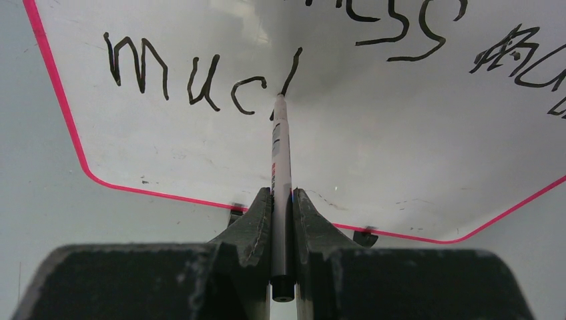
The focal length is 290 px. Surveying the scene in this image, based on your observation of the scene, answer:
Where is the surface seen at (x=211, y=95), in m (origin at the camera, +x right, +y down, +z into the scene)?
(-0.051, -0.045, 0.195)

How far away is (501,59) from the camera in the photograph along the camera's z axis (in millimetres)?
171

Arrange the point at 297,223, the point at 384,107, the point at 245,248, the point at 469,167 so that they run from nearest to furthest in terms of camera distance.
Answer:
the point at 245,248 → the point at 297,223 → the point at 384,107 → the point at 469,167

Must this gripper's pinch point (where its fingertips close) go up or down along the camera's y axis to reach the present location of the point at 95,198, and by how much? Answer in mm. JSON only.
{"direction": "down", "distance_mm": 21}

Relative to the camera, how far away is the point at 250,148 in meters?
0.23

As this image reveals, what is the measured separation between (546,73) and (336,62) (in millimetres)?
132

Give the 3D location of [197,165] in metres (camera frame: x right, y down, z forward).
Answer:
(-0.077, 0.004, 0.249)

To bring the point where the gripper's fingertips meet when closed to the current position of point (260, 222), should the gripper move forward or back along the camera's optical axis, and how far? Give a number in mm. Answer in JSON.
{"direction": "back", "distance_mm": 52}

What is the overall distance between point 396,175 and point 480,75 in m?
0.10

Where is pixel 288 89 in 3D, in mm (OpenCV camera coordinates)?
(2, -47, 191)

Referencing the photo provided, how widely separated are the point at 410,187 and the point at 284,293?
20.9 centimetres

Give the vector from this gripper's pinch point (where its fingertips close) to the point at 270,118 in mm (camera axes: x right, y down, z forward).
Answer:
(-10, -48, 59)

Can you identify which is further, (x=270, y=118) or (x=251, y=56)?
(x=270, y=118)

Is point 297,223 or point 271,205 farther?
point 271,205

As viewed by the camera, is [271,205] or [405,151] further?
[405,151]

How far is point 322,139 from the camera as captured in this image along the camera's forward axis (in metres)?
0.22

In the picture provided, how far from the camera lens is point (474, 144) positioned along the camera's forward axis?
0.22 metres

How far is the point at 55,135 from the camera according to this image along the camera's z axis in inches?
11.13

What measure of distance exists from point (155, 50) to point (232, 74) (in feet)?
0.16

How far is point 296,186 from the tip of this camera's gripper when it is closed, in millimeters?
119

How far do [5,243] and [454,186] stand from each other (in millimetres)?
432

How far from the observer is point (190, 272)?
0.111 ft

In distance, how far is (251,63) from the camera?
0.18 m

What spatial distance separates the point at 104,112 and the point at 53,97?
12.6 cm

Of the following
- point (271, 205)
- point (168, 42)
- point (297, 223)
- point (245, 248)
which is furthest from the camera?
point (168, 42)

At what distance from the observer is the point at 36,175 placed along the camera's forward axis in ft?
0.92

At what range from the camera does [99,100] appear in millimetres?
199
